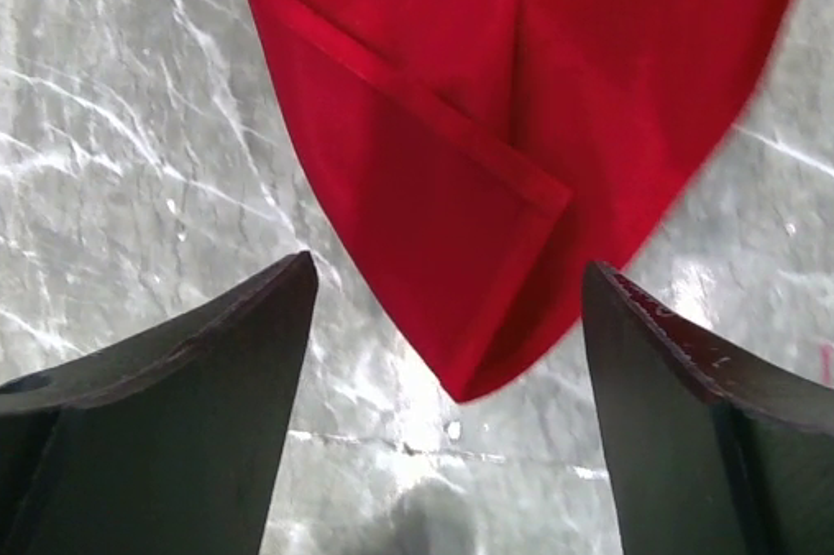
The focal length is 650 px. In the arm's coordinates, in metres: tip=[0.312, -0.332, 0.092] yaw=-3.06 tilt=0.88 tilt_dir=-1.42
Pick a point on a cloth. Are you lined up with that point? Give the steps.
Cloth: pixel (519, 2)
Where the gripper would land if lowered vertically: (469, 253)
Gap right in the image ≈ 0.015 m
Gap up in the image ≈ 0.081 m
Image right, in the arm's axes = (cos(yaw), sin(yaw)) = (cos(-3.06), sin(-3.06)) = (-0.997, -0.082)
Image up, in the arm's axes = (-sin(yaw), cos(yaw)) = (0.082, -0.997)
Move = gap right × image right + gap up × image up = 0.015 × (-0.997, -0.082) + 0.081 × (0.082, -0.997) = (-0.008, -0.082) m
New position = tip + move = (0.312, -0.332) + (-0.008, -0.082) = (0.304, -0.414) m
Distance to move = √((-0.008)² + (-0.082)²) = 0.082 m
Lined up (within 0.02 m)? 0.082 ≥ 0.02, so no
